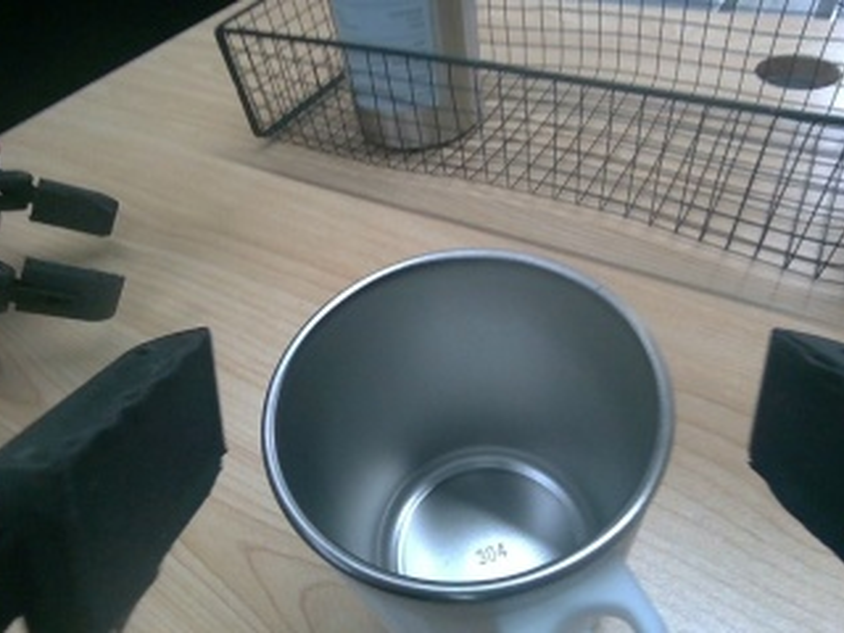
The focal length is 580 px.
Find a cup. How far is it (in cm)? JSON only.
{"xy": [468, 441], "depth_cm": 19.7}
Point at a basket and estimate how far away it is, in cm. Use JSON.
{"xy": [779, 180], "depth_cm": 30.3}
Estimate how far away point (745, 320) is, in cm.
24.8
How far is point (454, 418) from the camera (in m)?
0.19
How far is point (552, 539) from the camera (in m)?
0.19
